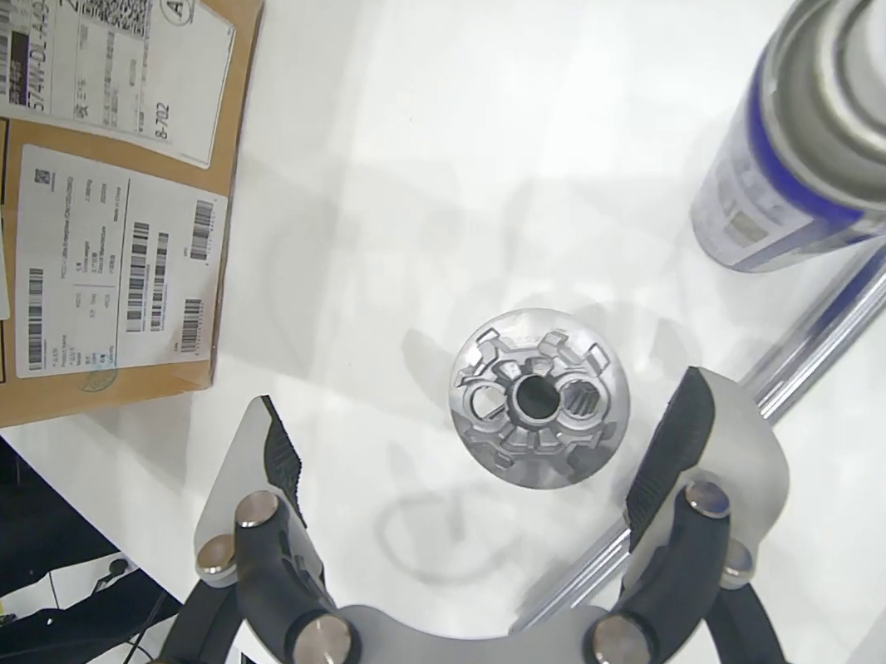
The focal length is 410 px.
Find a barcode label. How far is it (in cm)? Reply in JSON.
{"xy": [139, 253], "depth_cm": 19.9}
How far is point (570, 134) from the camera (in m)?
0.166
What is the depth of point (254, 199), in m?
0.231
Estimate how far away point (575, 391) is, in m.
0.123
